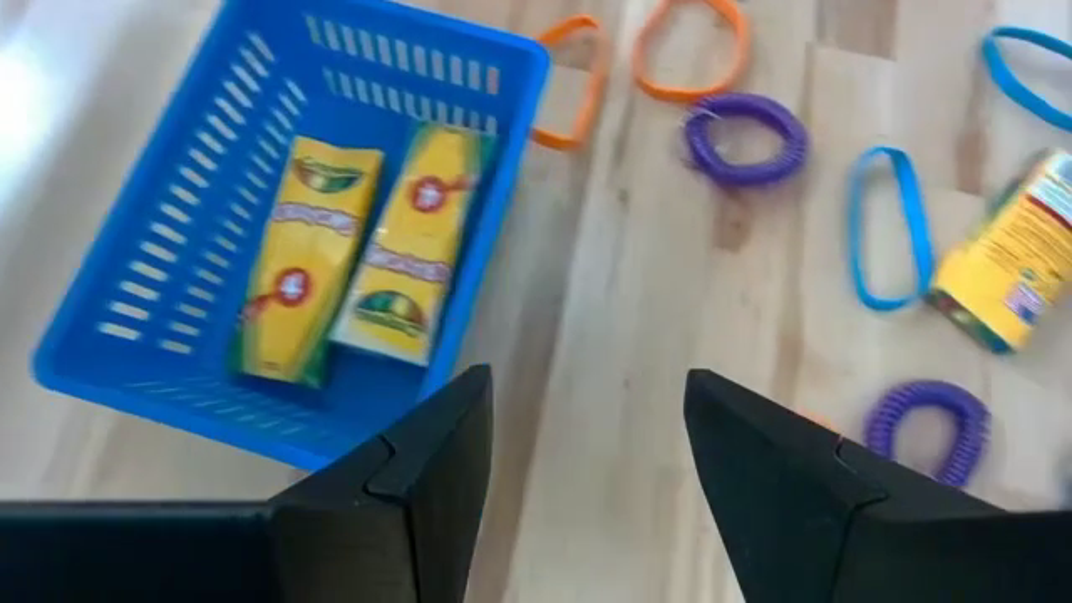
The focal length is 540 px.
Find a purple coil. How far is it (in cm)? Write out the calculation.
Location: (727, 106)
Edge pixels: (685, 139), (808, 139)
Size in pixels = 808 - 685 = 123 px
True size ≈ 5.5 cm
Depth = focal length * true size / size in pixels = 540 * 5.5 / 123 = 24.1 cm
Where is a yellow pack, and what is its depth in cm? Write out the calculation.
Location: (322, 208)
Edge pixels: (272, 378), (337, 147)
Size in pixels = sqrt((337 - 272)^2 + (378 - 147)^2) = 240 px
True size ≈ 9.3 cm
Depth = focal length * true size / size in pixels = 540 * 9.3 / 240 = 20.9 cm
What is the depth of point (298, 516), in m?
0.037
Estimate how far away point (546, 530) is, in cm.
20.1
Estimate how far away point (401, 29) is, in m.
0.192
